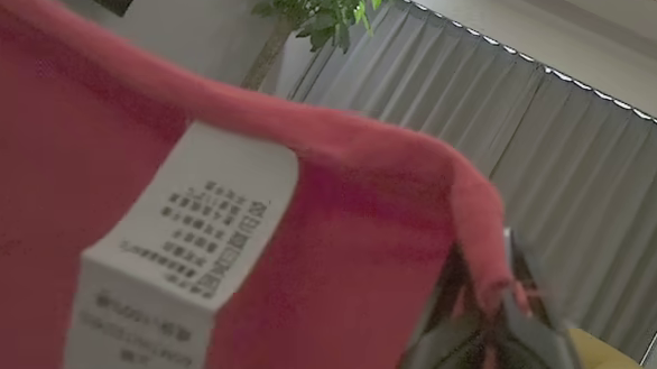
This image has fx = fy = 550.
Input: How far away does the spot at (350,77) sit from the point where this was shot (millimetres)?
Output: 4056 mm
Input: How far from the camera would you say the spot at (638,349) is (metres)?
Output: 2.897 m
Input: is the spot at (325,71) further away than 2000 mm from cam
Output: yep
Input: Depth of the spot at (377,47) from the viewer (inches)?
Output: 158.5 in
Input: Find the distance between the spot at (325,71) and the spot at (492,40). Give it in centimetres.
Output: 121.6 cm
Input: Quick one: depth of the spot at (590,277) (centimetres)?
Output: 310.3 cm
